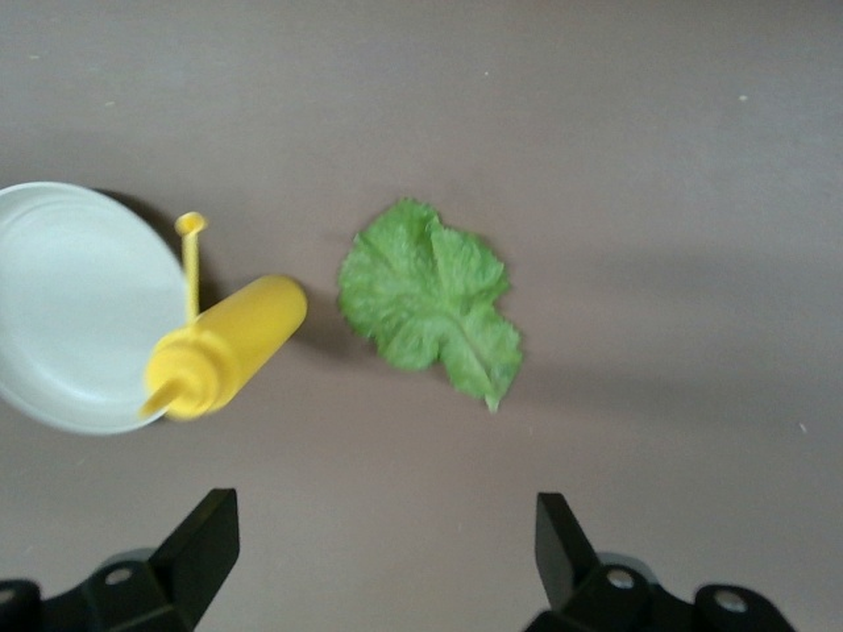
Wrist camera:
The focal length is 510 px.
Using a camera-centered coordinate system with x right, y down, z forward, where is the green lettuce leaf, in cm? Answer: [-0.1, -2.5, 37.0]
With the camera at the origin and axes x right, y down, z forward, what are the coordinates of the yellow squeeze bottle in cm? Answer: [-10.9, 2.1, 25.1]
